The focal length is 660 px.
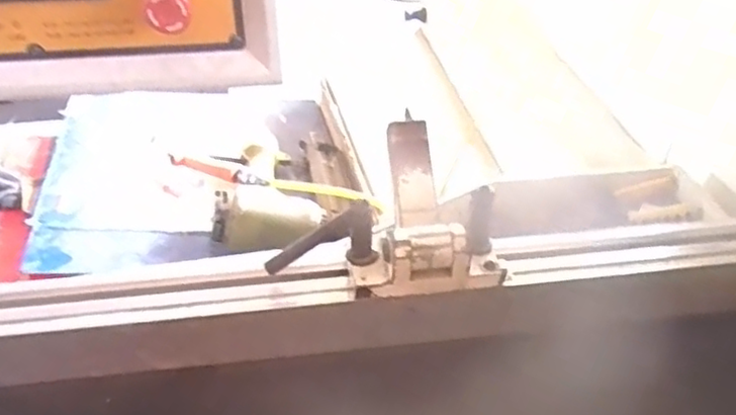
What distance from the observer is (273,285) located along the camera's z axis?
0.66m

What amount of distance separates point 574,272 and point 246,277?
0.34 m

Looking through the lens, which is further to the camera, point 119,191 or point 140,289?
point 119,191

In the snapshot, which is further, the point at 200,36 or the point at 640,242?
the point at 640,242

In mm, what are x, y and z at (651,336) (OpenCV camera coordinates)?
(291, 132, 683)

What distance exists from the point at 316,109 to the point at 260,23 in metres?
0.74

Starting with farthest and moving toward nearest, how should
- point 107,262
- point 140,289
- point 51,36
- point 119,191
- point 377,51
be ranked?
point 377,51
point 119,191
point 107,262
point 140,289
point 51,36

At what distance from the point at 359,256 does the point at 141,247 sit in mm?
361

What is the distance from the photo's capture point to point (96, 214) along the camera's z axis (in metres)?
0.90

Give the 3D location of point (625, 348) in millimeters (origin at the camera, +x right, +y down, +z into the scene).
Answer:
(263, 144, 679)

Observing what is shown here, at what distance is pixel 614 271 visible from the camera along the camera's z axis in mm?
681

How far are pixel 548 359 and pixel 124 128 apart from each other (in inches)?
31.23

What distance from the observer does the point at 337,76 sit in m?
1.41

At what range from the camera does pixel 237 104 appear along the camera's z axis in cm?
120.6

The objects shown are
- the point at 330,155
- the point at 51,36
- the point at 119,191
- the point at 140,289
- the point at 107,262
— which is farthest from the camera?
the point at 330,155

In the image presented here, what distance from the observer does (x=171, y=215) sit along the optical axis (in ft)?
3.08

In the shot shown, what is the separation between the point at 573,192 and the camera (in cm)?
90.8

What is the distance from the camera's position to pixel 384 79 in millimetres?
1484

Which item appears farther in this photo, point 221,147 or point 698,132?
point 221,147

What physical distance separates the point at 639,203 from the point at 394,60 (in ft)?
2.71

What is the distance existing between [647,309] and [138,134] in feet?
2.68

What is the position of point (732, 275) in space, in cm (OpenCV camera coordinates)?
(38.5, 7.2, 70.2)

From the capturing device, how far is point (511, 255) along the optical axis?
681 mm
